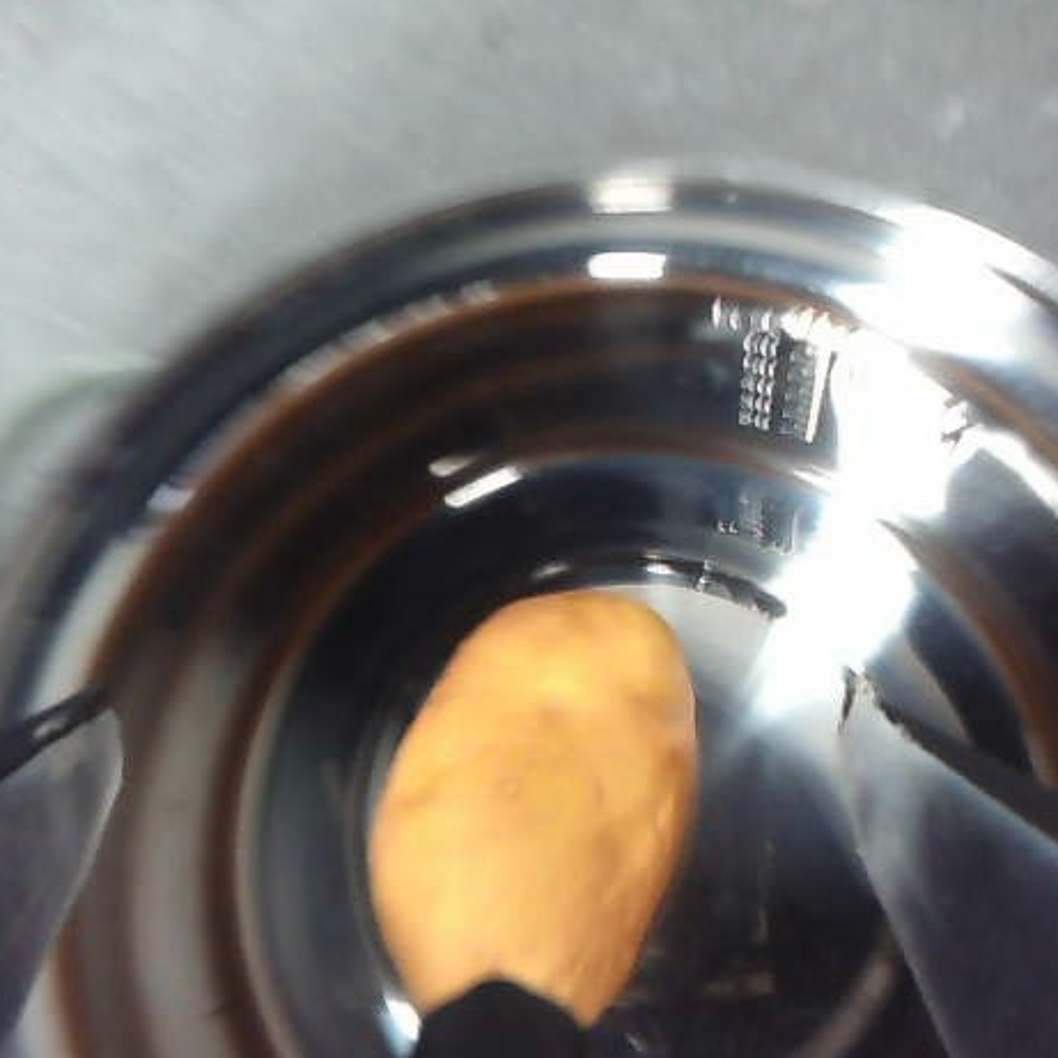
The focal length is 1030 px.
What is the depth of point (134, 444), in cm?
21.8
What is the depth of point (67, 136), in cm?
43.7
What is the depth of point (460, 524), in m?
0.275
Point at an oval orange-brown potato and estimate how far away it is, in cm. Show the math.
Position in the image: (538, 799)
Opposite edges: (370, 829), (687, 829)
Apparent span = 687 - 370 = 317 px
Physical span: about 6.5 cm
Distance = focal length * physical span / apparent span = 1030 * 6.5 / 317 = 21.1 cm
